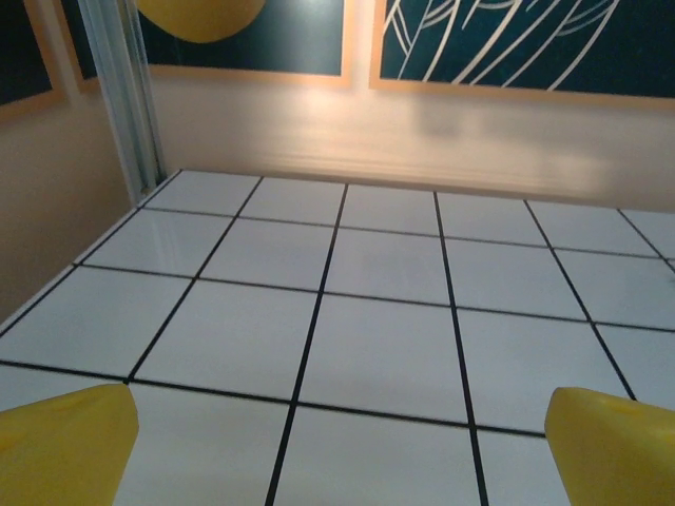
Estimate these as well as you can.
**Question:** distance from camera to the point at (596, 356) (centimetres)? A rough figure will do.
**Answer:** approximately 27 cm

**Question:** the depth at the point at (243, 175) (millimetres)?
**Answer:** approximately 521 mm

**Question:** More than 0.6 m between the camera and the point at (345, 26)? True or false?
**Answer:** false

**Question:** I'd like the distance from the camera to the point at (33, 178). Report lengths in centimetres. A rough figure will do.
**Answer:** approximately 36 cm

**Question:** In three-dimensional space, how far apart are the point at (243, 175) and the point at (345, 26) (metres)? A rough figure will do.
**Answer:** approximately 0.21 m

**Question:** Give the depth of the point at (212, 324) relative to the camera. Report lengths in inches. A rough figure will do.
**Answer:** approximately 11 in

